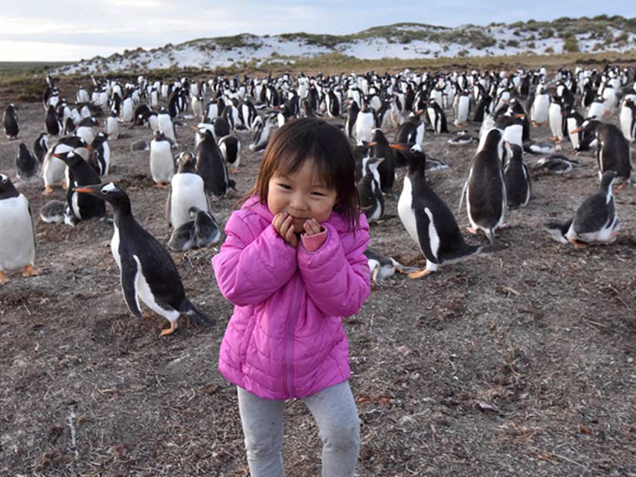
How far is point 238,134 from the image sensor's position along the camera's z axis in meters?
17.5

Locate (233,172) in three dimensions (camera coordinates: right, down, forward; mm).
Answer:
(-1670, -1304, 11608)

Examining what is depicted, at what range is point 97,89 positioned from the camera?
91.2 feet

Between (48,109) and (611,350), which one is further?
(48,109)

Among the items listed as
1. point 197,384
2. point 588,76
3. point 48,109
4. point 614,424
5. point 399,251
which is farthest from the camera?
point 588,76

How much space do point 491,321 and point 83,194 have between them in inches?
216

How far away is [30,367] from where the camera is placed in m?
3.99

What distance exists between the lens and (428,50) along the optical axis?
59758 mm

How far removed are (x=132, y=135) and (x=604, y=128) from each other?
12.9 metres

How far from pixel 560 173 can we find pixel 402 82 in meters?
17.2

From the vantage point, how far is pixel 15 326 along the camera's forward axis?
184 inches

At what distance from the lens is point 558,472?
2821mm

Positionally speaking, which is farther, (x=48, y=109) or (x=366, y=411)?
(x=48, y=109)

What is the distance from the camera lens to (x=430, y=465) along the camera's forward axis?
2887 mm

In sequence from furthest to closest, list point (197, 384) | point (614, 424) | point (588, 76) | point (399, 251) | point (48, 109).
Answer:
point (588, 76), point (48, 109), point (399, 251), point (197, 384), point (614, 424)

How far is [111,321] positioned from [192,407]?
147 cm

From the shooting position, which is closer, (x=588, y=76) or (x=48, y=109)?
(x=48, y=109)

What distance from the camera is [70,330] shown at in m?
4.55

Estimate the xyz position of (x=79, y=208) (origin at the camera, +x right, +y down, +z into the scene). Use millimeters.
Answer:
(-3164, -394, 7810)

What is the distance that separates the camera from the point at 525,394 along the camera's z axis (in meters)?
3.54

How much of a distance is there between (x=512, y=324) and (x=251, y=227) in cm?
306

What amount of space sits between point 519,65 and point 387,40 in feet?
113

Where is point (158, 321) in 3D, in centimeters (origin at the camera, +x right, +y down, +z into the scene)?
(-126, 65, 466)
